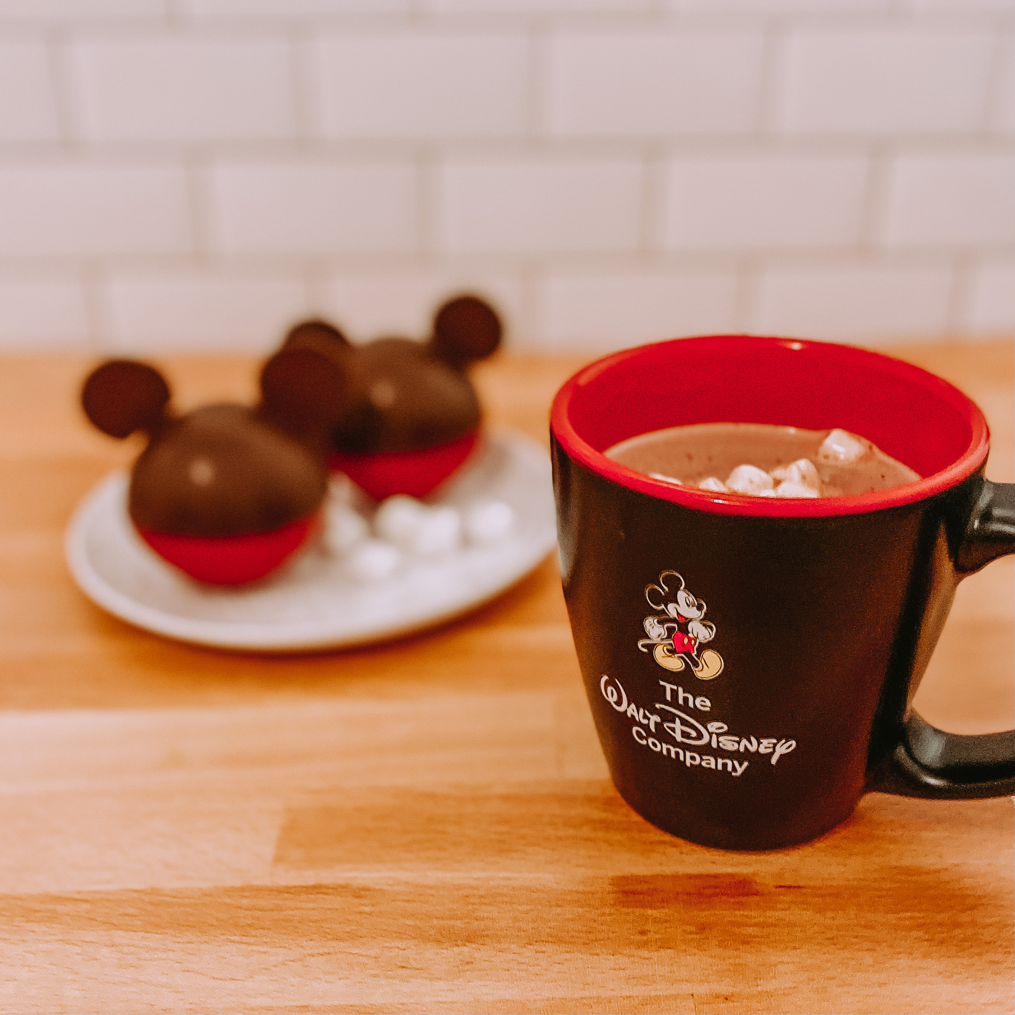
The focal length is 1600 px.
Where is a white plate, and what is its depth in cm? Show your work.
Position in the image: (318, 571)
Edge pixels: (90, 596), (553, 539)
Size in the image = √((553 - 90)² + (596 - 539)²) = 466 px
Physical size ≈ 16.8 cm
Distance from the camera = focal length × physical size / size in the image = 1600 × 16.8 / 466 = 57.7 cm
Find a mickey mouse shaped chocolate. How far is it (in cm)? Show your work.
Position in the image: (223, 465)
Edge pixels: (87, 416), (327, 483)
Size in the image = √((327 - 87)² + (483 - 416)²) = 249 px
Physical size ≈ 8.6 cm
Distance from the camera = focal length × physical size / size in the image = 1600 × 8.6 / 249 = 55.3 cm
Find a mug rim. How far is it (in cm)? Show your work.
Position in the image: (772, 504)
Edge pixels: (550, 428), (989, 447)
Size in the image = √((989 - 550)² + (447 - 428)²) = 439 px
Physical size ≈ 11.2 cm
Distance from the camera = focal length × physical size / size in the image = 1600 × 11.2 / 439 = 40.8 cm
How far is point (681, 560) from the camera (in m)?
0.408
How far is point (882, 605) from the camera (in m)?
0.412
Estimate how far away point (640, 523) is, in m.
0.411
